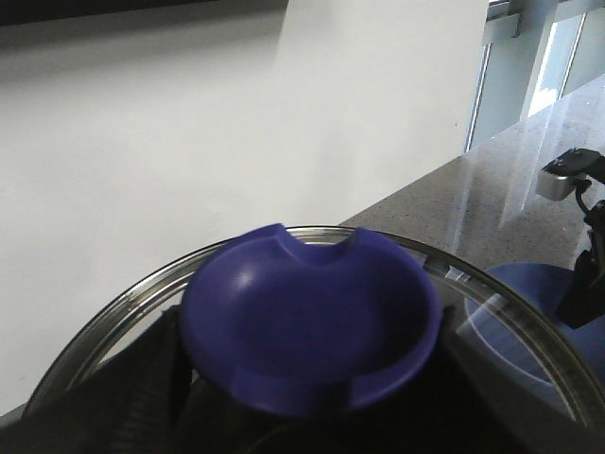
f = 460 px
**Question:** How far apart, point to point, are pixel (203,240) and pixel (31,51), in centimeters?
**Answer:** 22.5

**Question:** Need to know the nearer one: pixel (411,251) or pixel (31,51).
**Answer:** pixel (411,251)

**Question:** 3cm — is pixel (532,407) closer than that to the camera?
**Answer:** nope

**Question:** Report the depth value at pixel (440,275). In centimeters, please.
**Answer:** 17.5

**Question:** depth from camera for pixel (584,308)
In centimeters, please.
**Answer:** 41.3

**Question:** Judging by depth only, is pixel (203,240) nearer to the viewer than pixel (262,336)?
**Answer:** nope

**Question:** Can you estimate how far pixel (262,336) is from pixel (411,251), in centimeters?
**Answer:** 9.6

